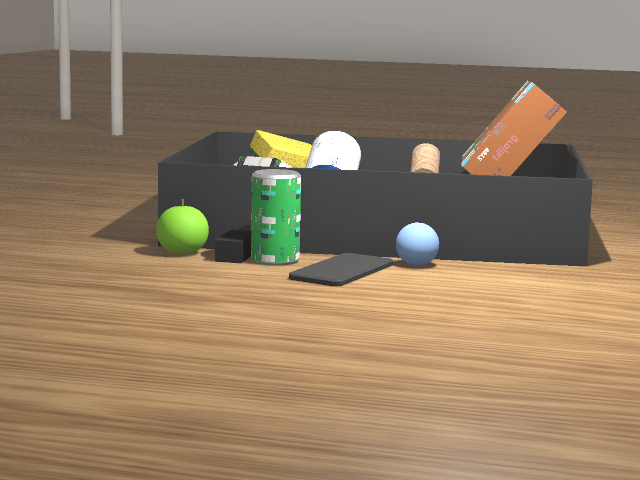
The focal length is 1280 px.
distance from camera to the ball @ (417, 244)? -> 5.6 ft.
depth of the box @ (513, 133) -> 6.1 ft.
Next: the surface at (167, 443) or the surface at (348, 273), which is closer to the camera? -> The surface at (167, 443).
